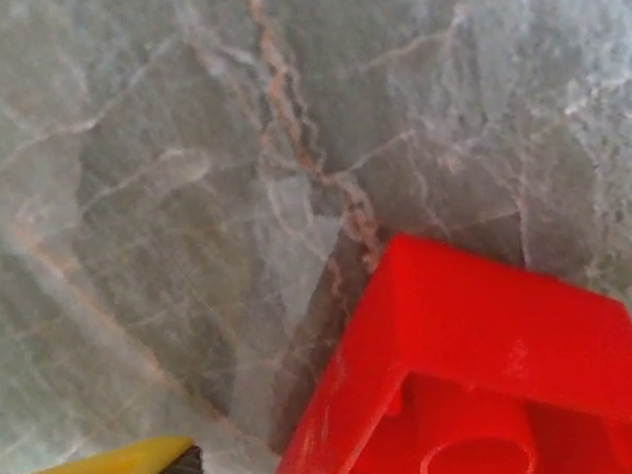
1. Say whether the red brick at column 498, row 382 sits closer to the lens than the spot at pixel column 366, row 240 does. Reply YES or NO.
YES
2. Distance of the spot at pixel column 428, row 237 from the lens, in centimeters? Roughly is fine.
It's 7 cm away.
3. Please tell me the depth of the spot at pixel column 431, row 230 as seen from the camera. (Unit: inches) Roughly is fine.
About 3 in from the camera.
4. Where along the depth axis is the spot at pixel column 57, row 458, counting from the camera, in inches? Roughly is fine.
It's about 4 in away.
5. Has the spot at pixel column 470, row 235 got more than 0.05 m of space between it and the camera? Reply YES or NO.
YES
